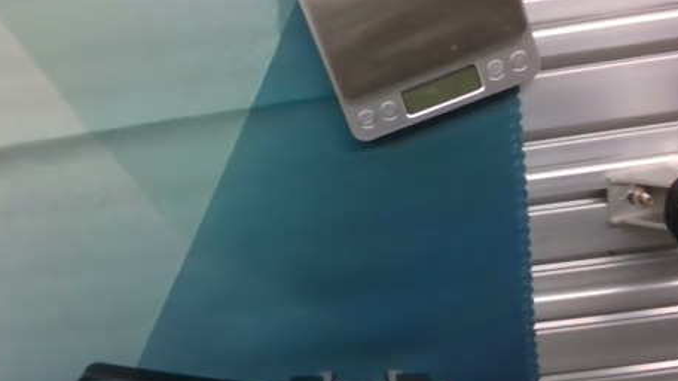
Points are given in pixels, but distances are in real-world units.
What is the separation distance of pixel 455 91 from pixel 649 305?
0.607 feet

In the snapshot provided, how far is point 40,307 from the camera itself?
41.3 centimetres

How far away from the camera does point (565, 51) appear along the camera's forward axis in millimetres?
355

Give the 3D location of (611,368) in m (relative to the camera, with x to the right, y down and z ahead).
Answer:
(0.173, 0.113, 0.418)

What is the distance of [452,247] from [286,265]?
0.099 metres

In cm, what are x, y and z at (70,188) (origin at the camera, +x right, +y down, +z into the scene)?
(-15.1, -0.1, 38.7)

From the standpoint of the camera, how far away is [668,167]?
0.370m

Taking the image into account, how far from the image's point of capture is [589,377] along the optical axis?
1.378ft

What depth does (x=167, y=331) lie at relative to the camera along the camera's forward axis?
416mm

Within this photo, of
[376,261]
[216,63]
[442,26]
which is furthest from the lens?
[376,261]

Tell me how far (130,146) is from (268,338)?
14.1cm

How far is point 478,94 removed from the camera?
34.9 centimetres

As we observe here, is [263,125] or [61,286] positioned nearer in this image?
[263,125]

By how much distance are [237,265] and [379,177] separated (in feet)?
0.328

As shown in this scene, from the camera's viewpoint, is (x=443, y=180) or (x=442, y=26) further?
(x=443, y=180)

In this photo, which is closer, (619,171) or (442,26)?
(442,26)

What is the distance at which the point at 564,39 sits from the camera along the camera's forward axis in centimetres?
35.3

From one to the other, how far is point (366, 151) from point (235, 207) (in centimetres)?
8.2

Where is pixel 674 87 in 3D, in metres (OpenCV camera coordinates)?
(0.182, -0.056, 0.359)

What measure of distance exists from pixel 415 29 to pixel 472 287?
0.159m

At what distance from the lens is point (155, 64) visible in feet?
1.189

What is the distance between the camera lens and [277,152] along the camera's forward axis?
14.80 inches

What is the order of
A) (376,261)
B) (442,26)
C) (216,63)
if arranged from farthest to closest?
(376,261), (216,63), (442,26)
